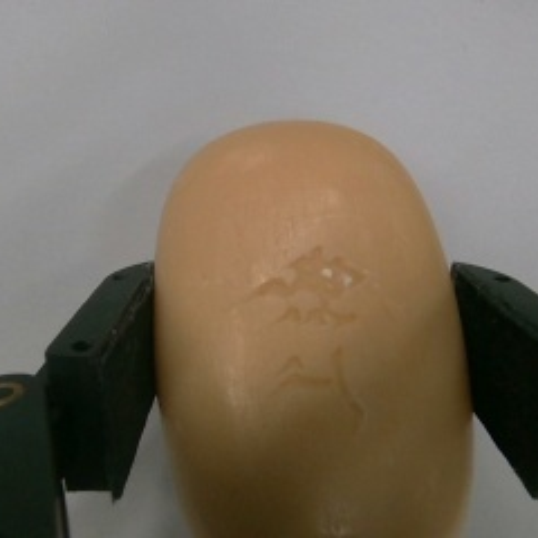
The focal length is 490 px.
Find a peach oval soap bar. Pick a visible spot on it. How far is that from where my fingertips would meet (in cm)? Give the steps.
Where the fingertips would meet: at (295, 301), depth ≈ 11.4 cm
Peach oval soap bar: at (310, 355), depth ≈ 7.6 cm
Forward = object depth − fingertip depth = 7.6 − 11.4 = -3.8 cm
Right of the fingertips ≈ -0.1 cm
Down from the fingertips ≈ 0.6 cm
Total distance = √(forward² + right² + down²) = √((-3.8)² + (-0.1)² + 0.6²) = 3.8 cm
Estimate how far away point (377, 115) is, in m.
0.139
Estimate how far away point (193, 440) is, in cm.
7.8
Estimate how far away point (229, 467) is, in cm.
7.5
